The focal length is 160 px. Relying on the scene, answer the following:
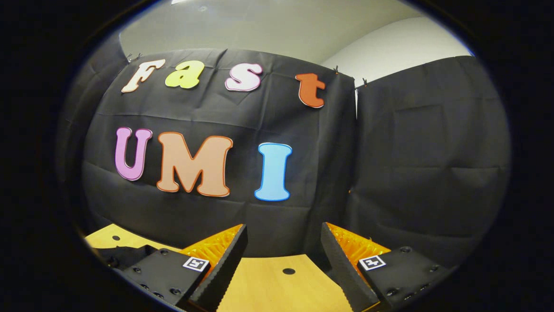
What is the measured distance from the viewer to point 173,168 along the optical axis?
0.61 m

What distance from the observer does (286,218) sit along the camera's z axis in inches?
31.03

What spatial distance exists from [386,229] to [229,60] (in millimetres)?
1487

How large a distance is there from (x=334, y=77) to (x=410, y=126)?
67.7 centimetres

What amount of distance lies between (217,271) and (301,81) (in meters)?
1.07

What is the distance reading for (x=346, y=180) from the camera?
37.63 inches

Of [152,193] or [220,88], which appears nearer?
[152,193]

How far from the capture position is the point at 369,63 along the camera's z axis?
122.1 cm

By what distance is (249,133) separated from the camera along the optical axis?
0.77m

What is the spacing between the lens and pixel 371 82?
1.01 metres

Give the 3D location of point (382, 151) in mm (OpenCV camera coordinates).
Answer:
(658, -44, 822)

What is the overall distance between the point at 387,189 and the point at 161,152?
3.996 ft

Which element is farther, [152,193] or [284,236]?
[284,236]

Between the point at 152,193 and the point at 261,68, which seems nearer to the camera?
the point at 152,193

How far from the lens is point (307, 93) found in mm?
905

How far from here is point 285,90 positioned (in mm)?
863

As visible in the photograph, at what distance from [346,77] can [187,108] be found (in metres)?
1.14

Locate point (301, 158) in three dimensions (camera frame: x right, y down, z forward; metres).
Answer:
(0.139, 0.014, 0.861)

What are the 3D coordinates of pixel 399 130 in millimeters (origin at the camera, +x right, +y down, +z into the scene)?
(739, -200, 733)

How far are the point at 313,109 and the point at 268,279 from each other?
3.494 feet

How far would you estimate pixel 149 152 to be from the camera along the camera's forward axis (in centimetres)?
56.9
